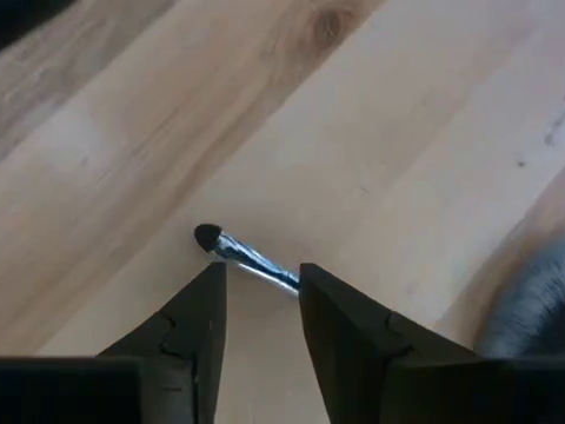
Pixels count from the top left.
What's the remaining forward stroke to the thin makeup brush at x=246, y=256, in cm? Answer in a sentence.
Along the gripper's pointing direction, the thin makeup brush at x=246, y=256 lies ahead of the fingertips by 1.0 cm.
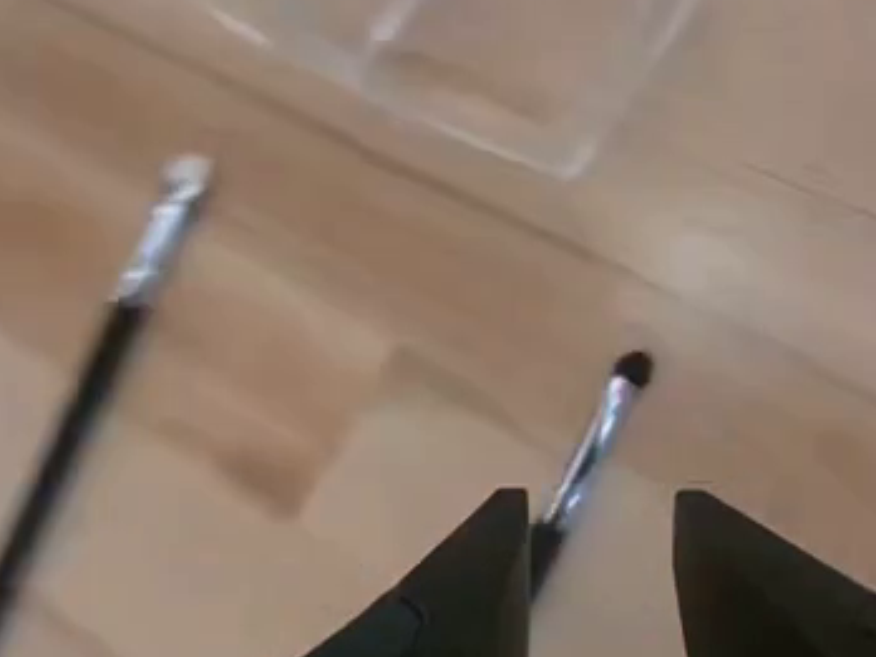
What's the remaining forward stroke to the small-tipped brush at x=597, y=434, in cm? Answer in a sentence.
Along the gripper's pointing direction, the small-tipped brush at x=597, y=434 lies ahead of the fingertips by 4.8 cm.
